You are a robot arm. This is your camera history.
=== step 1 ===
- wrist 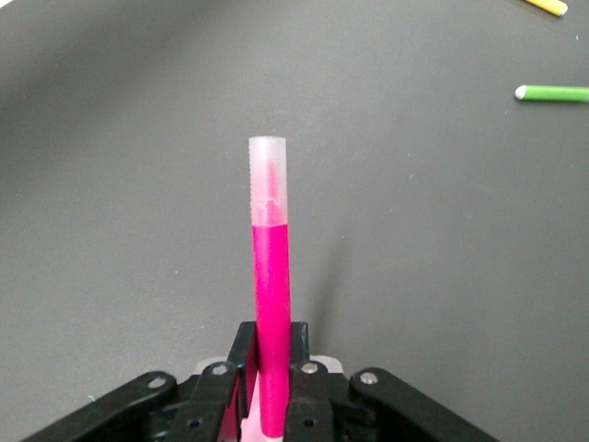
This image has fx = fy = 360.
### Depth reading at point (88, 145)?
It's roughly 0.355 m from the lens.

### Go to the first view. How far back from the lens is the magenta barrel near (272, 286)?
The magenta barrel near (272, 286) sits about 0.145 m away.

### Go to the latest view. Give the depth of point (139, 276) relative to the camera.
The camera is 0.304 m from point (139, 276).

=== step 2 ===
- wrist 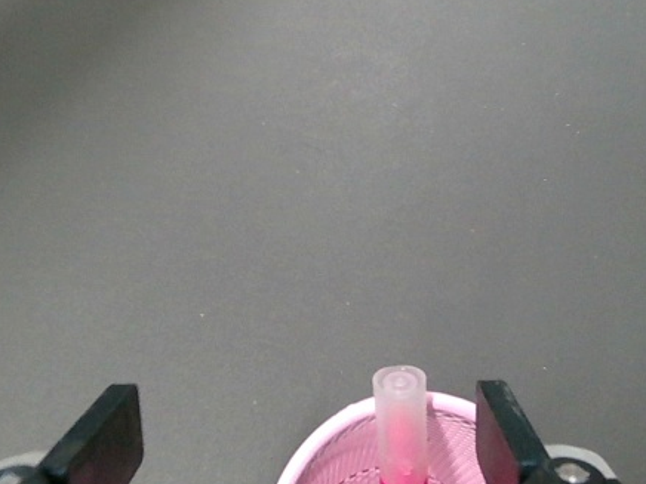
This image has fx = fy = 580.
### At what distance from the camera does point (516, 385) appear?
Estimated at 0.278 m.

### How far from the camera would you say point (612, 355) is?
I'd estimate 0.284 m.

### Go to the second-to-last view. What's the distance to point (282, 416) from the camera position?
Approximately 0.145 m.

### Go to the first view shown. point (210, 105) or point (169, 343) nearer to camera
Point (169, 343), by the look of it.

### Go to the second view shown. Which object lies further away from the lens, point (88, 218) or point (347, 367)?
Point (88, 218) is the farther one.

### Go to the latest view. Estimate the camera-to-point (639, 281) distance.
It's roughly 0.304 m from the lens.

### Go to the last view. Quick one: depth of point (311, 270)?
Point (311, 270) sits about 0.312 m away.

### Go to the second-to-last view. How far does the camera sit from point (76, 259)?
About 0.304 m.

